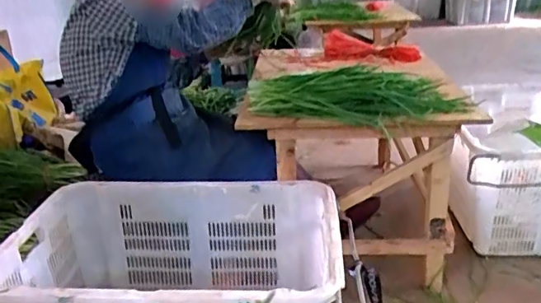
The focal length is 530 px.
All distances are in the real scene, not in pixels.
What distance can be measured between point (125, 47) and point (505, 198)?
46.56 inches

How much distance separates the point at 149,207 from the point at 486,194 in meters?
1.00

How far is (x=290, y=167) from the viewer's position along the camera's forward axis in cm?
141.4

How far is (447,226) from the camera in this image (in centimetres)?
143.5

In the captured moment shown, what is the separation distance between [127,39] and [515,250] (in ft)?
4.34

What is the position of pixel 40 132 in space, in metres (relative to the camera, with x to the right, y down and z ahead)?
(-0.882, -0.074, 2.046)

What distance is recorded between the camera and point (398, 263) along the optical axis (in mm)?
1498

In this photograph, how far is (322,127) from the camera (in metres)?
1.35

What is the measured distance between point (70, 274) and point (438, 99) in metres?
1.07

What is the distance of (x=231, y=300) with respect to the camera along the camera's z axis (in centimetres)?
92.2

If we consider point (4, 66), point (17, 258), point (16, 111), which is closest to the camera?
point (17, 258)

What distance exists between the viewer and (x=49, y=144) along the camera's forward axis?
2.03m

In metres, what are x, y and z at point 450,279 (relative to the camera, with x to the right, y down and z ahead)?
(0.541, 0.385, 1.599)

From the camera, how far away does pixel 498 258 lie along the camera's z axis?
1.69m

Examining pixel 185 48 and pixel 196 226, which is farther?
pixel 185 48

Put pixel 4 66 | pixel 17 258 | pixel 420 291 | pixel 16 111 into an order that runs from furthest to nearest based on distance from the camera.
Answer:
1. pixel 16 111
2. pixel 4 66
3. pixel 420 291
4. pixel 17 258

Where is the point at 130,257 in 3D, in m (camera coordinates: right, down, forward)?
(-0.376, 0.285, 1.434)

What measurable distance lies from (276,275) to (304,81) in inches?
20.85

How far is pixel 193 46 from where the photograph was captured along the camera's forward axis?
1.61 m

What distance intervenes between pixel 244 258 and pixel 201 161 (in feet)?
0.96

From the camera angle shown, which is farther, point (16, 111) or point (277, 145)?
point (16, 111)

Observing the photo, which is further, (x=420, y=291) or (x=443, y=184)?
(x=420, y=291)

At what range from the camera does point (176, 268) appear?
1436 millimetres
